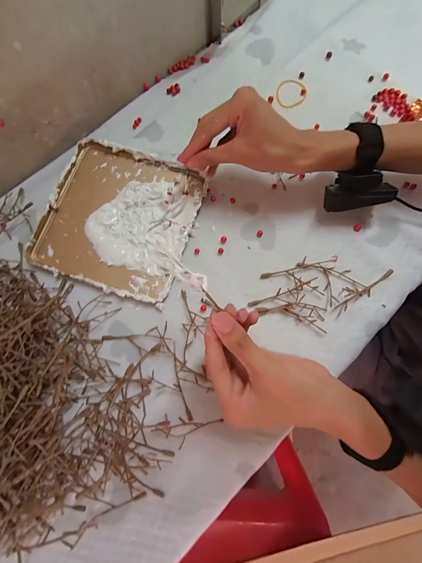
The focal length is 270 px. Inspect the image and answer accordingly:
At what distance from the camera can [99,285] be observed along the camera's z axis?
12.49 inches

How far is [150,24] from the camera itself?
36.5 centimetres

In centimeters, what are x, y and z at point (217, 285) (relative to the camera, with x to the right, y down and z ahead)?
(0.8, 0.5, 32.6)

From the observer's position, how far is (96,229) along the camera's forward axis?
0.343m

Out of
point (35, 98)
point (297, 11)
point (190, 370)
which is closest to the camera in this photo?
point (190, 370)

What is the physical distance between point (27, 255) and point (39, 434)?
204 mm

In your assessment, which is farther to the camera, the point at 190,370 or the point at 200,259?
the point at 200,259

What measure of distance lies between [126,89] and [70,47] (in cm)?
9.4

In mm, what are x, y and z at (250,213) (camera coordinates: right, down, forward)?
(52, -91, 351)

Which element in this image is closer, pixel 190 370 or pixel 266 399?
pixel 266 399

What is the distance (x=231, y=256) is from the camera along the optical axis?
0.334 metres

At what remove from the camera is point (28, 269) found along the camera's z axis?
329 millimetres

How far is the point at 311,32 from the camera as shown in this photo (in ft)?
1.417

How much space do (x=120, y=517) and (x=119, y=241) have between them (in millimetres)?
298

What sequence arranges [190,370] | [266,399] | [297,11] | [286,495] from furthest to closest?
1. [286,495]
2. [297,11]
3. [190,370]
4. [266,399]

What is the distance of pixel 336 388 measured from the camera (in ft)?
0.715

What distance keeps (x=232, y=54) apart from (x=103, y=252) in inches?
14.73

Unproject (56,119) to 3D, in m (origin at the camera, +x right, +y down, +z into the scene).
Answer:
(-0.208, -0.218, 0.357)

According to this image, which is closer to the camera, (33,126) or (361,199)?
(361,199)

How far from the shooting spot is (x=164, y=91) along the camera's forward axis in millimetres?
424

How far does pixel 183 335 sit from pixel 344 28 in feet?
1.763

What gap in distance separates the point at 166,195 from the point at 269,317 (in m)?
0.205

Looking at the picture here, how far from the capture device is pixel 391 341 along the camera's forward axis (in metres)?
0.438
